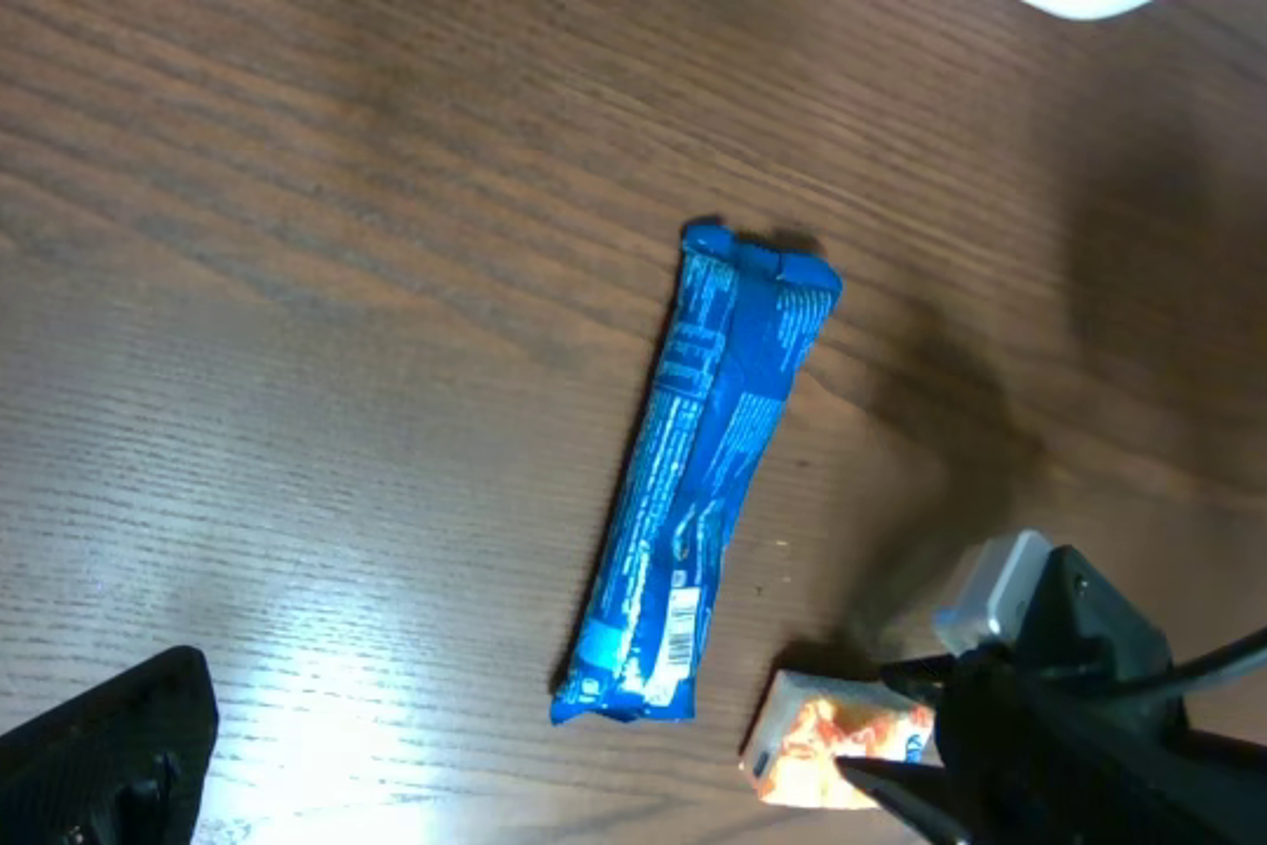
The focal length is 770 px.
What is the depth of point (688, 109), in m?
0.275
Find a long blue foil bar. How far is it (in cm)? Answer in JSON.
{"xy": [756, 301], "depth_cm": 26.9}
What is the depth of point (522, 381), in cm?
28.1
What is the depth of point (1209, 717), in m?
0.436
